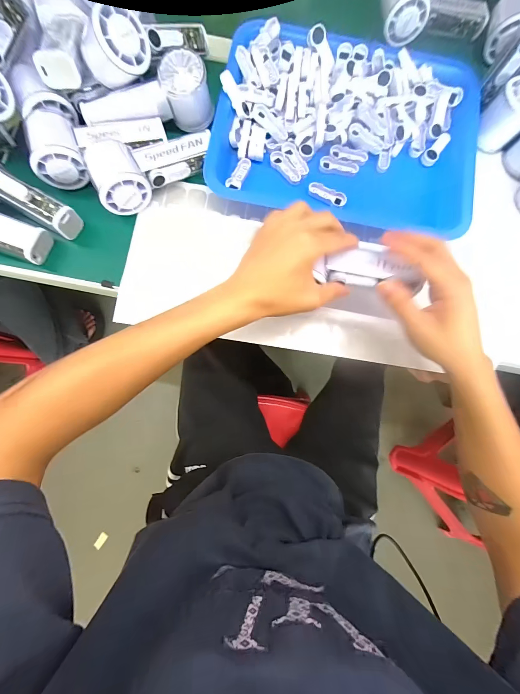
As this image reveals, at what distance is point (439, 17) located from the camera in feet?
1.314

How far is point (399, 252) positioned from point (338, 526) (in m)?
0.367

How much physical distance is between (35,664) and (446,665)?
0.989 ft

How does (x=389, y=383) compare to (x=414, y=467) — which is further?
(x=389, y=383)

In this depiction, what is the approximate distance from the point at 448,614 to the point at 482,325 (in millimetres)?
800

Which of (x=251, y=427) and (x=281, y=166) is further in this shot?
(x=251, y=427)

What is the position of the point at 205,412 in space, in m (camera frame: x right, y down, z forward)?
(-0.100, 0.119, 0.510)

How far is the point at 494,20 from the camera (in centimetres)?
39.5

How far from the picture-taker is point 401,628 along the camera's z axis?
0.882 ft

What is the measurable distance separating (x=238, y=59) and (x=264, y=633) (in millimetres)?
591

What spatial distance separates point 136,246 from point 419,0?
0.487 meters

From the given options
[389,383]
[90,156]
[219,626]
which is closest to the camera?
[219,626]

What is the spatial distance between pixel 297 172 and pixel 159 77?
187 mm

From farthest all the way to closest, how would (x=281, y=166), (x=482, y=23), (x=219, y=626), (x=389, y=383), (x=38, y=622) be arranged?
(x=389, y=383) → (x=482, y=23) → (x=281, y=166) → (x=219, y=626) → (x=38, y=622)

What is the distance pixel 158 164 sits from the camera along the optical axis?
328 mm

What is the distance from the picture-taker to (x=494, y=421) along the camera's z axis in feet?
0.885

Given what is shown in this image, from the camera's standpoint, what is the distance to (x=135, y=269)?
34.3cm

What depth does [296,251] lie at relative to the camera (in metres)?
0.237

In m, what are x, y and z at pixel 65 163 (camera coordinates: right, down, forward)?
(-0.221, -0.208, 0.317)

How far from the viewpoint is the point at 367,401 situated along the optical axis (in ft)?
1.717

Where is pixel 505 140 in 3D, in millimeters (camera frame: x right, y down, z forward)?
(335, -281, 380)

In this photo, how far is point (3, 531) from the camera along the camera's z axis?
16.6 cm

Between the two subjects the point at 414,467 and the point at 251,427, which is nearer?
the point at 251,427
